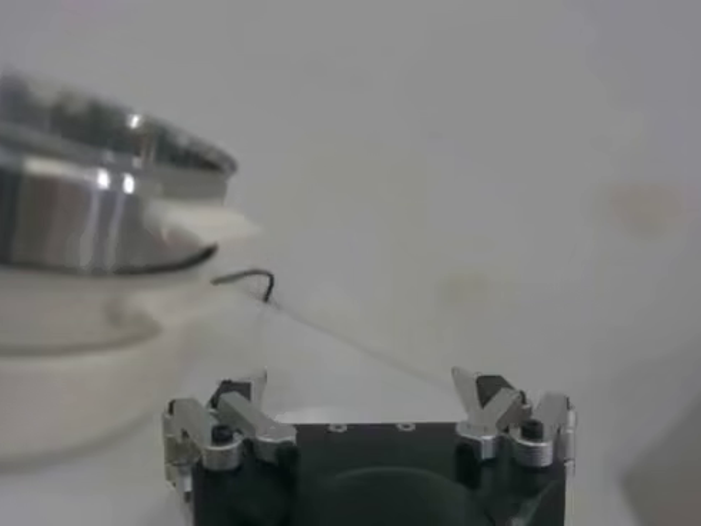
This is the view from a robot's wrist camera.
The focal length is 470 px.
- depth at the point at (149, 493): 29.3cm
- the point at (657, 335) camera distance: 54.6cm
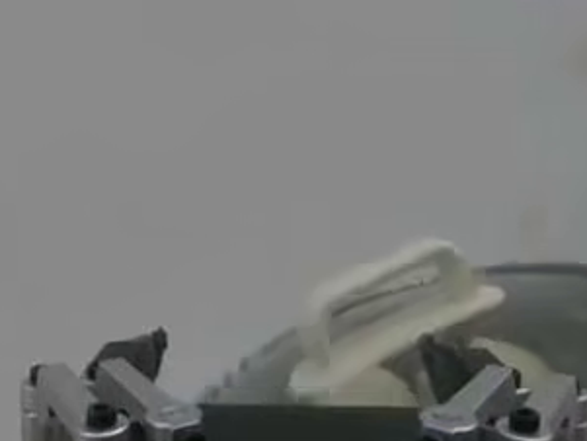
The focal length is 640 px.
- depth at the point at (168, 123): 68.0cm
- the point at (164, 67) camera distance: 67.2cm
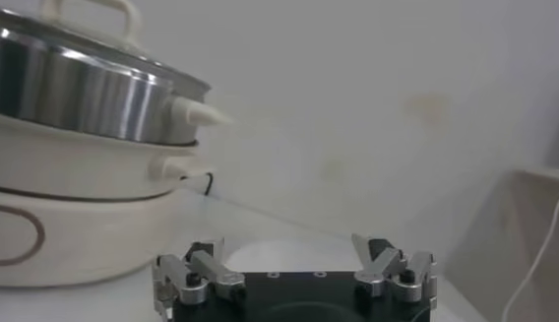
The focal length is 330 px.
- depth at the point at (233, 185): 72.8cm
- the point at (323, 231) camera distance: 71.7cm
